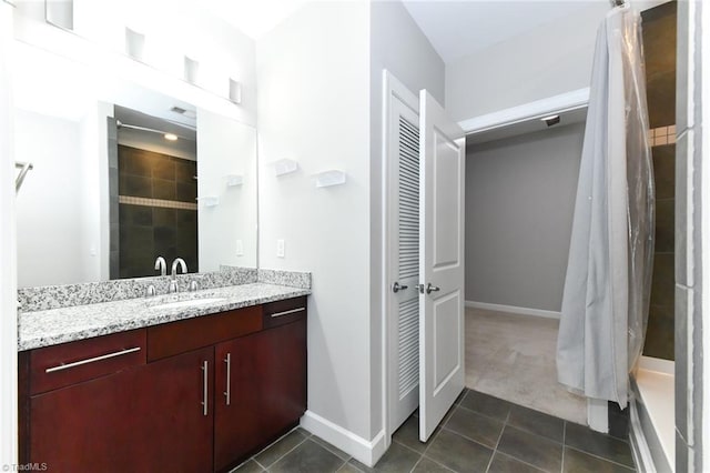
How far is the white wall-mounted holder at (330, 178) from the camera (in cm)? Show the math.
Opposite edges: (315, 181), (346, 176)
Physical span ≈ 18.4 cm
Apparent span = √((346 − 315)² + (181 − 176)²) = 31 px
Focal length ≈ 290 px
Distance from the camera = focal length × physical span ÷ apparent span = 290 × 18.4 ÷ 31 = 172.1 cm
